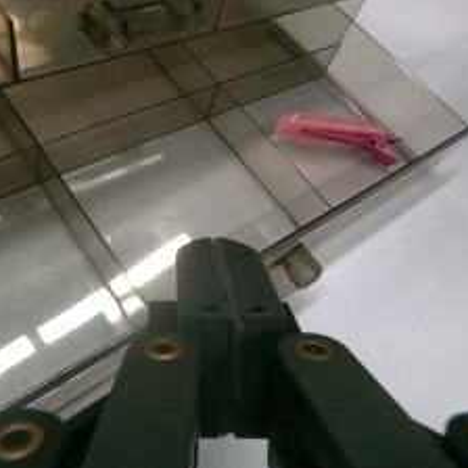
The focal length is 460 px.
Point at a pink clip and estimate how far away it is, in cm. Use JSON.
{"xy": [337, 132], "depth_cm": 18.4}
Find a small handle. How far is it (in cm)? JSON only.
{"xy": [299, 268], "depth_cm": 13.6}
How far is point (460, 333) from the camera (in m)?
0.156
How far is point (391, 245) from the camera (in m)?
0.171
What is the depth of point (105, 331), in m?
0.131
